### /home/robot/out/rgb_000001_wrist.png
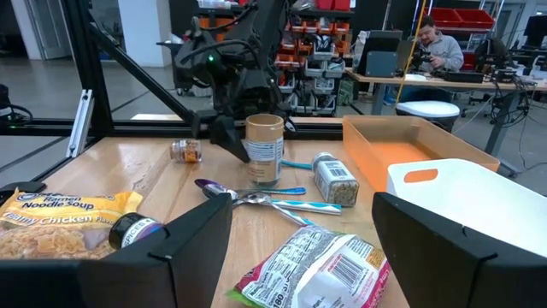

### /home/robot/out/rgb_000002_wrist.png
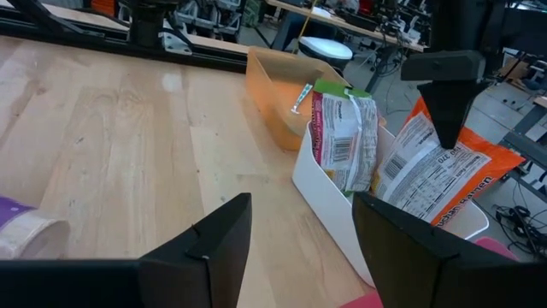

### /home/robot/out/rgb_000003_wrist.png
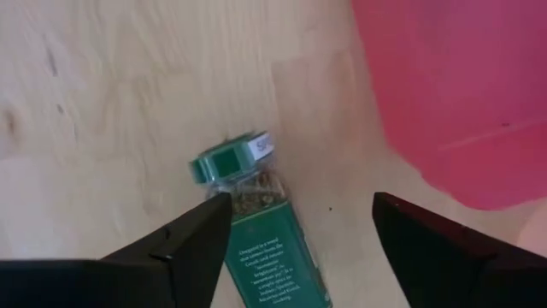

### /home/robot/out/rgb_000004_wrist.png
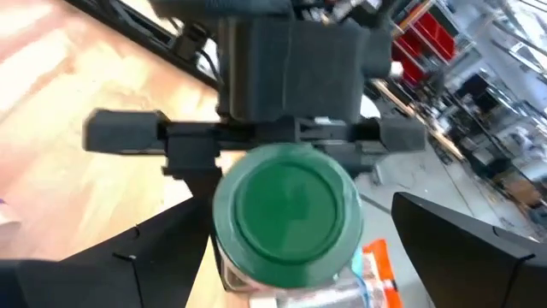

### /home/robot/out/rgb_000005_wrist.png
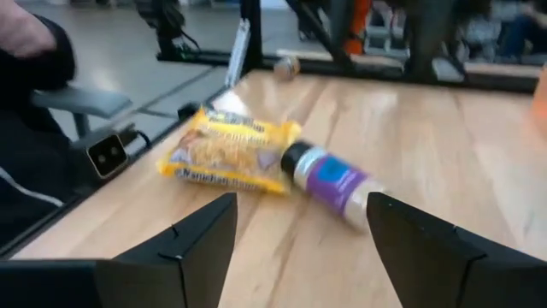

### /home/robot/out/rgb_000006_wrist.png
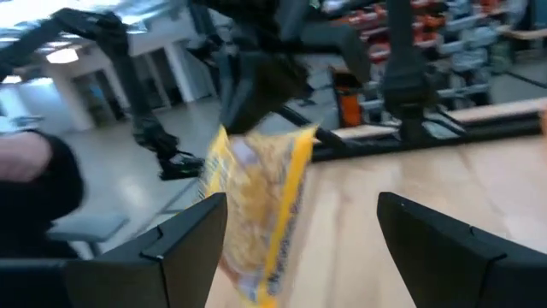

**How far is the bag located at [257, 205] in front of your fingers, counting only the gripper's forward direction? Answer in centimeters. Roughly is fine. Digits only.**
7

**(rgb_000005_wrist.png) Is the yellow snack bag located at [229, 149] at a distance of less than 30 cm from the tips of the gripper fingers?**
yes

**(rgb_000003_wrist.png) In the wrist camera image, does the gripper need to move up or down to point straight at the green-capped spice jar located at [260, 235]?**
down

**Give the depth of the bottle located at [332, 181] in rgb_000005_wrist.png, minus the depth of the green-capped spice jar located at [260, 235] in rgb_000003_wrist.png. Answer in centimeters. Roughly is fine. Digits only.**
13

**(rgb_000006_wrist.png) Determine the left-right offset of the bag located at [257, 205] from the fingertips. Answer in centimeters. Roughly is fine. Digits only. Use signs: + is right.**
-2

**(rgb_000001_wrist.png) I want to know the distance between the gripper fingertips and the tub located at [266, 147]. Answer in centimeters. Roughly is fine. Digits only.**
31

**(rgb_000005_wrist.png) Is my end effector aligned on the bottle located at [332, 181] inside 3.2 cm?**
no

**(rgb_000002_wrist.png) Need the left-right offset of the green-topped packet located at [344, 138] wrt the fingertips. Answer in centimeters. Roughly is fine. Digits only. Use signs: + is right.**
7

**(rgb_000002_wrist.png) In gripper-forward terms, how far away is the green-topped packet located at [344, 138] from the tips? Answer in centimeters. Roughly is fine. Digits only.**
22

